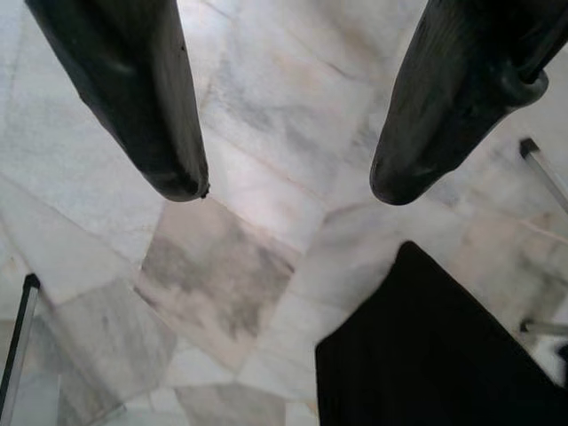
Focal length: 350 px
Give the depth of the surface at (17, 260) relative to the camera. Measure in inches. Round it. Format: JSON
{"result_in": 29}
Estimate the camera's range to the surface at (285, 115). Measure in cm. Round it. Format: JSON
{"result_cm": 64}
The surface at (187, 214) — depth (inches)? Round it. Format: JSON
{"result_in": 28}
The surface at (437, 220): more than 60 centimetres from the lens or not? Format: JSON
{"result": true}
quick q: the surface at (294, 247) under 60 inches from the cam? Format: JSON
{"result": true}
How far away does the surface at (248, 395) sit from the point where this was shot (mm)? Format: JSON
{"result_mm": 905}
